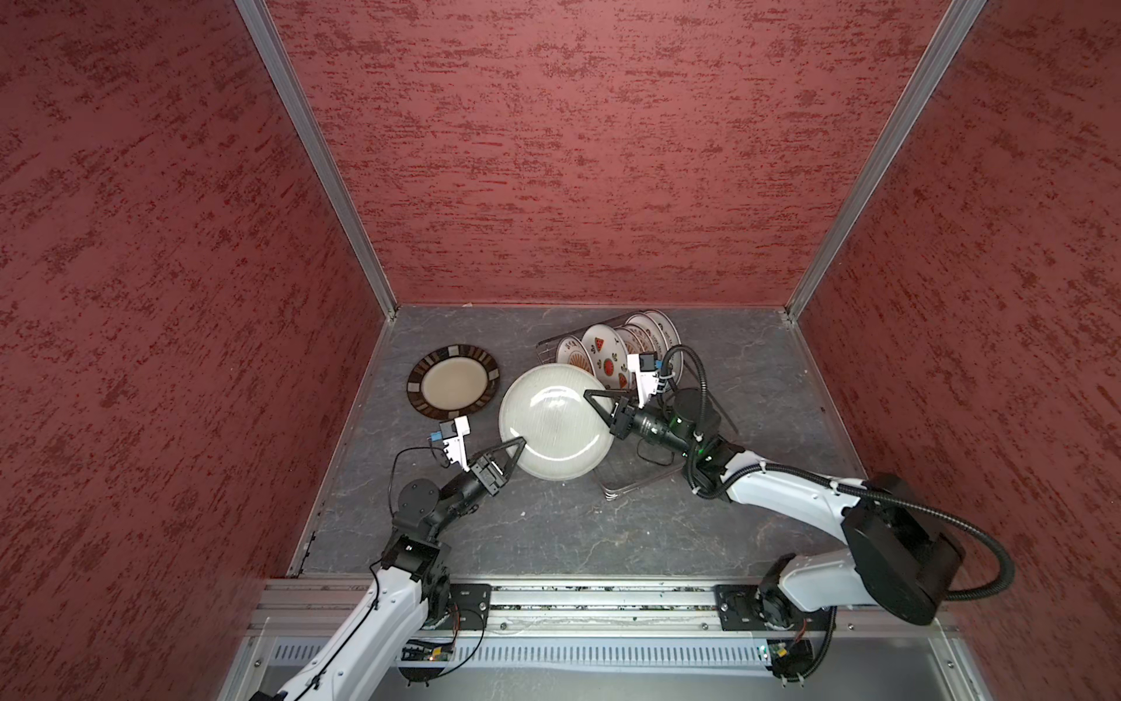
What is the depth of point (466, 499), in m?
0.682
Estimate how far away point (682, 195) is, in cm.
100.1
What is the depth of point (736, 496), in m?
0.607
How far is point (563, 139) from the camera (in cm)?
89.6
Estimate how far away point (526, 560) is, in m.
0.808
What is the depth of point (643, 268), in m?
1.175
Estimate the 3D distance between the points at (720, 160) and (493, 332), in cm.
71.4
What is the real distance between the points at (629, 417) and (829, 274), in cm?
81.2
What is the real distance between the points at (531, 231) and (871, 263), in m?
0.809
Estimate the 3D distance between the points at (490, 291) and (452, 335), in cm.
17.6
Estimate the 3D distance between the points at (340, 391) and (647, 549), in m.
0.796
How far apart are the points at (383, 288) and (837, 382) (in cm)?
125.7
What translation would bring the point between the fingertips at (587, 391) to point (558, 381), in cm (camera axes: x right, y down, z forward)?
-5.2, -1.8, -0.3
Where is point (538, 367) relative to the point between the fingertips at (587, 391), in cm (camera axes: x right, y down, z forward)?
-8.6, -4.4, -1.5
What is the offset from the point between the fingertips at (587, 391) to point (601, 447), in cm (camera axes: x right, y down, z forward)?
2.4, 9.5, -2.2
